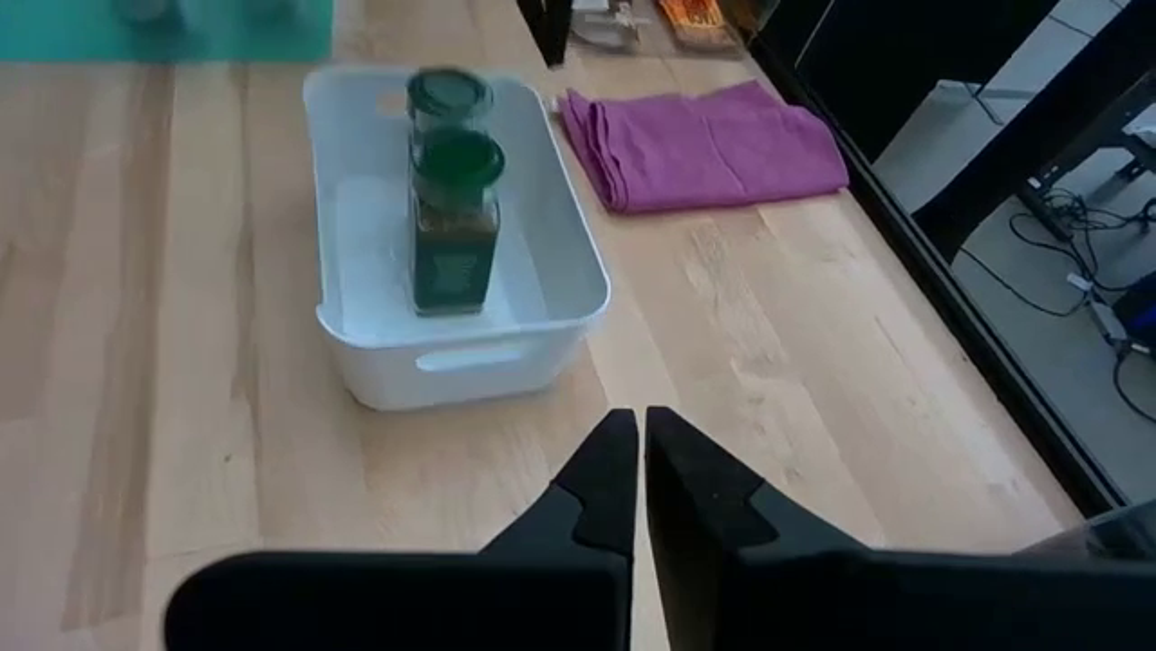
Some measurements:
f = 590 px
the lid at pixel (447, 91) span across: 1.6 inches
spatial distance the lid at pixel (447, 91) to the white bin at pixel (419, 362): 5.3 inches
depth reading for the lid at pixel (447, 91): 11.4 inches
